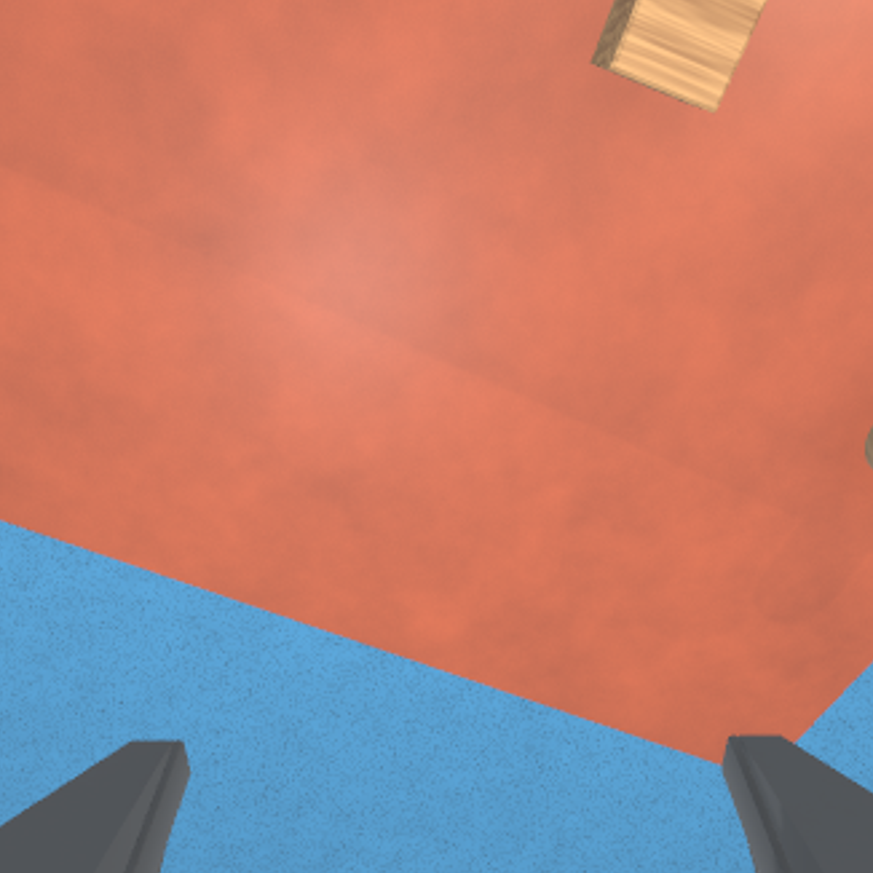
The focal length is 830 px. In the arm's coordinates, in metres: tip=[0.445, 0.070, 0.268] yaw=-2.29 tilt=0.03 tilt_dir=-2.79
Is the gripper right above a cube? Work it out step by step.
Cube: at (681, 20)
Spot straight below the gripper: (431, 248)
Error right in the image ≈ 0.088 m
Error up in the image ≈ 0.085 m
Image right, in the arm's axes = (cos(yaw), sin(yaw)) = (cos(-2.29), sin(-2.29)) = (-0.659, -0.752)
Image up, in the arm's axes = (-sin(yaw), cos(yaw)) = (0.752, -0.659)
Move = error right * image right + error up * image up = 0.088 * (-0.659, -0.752) + 0.085 * (0.752, -0.659) = (0.006, -0.122) m
Target = tip + move = (0.445, 0.070) + (0.006, -0.122) = (0.451, -0.052) m
Length of the move = sqrt(0.006^2 + (-0.122)^2) = 0.122 m
Lined up (within 0.02 m)? 0.122 >= 0.02, so no
